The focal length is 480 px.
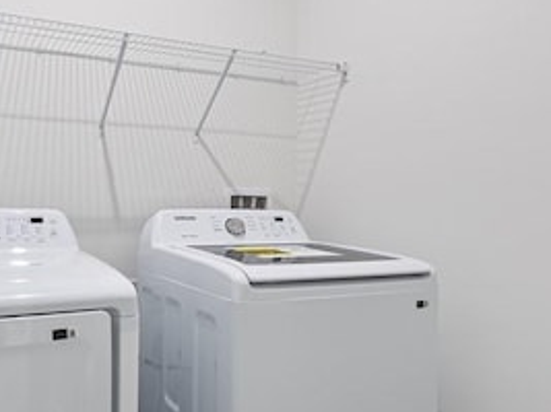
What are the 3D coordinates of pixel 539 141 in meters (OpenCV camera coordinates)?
(0.71, -0.18, 1.66)

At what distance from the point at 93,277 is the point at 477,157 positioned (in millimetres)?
1310

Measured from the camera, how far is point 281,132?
2467 millimetres

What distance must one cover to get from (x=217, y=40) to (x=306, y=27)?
1.55 ft

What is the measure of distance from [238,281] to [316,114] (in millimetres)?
1409

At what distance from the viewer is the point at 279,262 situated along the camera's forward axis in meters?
1.44

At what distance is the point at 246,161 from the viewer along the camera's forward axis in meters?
2.35

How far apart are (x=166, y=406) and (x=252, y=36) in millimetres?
1718

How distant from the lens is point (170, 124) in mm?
2118

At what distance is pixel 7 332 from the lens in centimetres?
83

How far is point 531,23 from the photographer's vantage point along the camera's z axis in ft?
5.54

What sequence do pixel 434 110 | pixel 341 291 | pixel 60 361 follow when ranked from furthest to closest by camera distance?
pixel 434 110, pixel 341 291, pixel 60 361

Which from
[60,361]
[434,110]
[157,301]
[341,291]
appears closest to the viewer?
[60,361]

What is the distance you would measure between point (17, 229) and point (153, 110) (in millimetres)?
862

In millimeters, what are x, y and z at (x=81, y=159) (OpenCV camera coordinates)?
(-807, -192, 1858)

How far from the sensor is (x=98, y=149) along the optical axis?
6.24ft

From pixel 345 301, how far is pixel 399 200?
78cm

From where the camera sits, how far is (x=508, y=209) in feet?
5.62

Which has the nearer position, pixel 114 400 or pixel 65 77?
pixel 114 400

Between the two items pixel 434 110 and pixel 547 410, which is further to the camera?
pixel 434 110

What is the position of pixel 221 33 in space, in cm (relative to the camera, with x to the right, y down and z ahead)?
(-28, -80, 228)

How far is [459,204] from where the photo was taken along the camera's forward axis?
1.84 metres
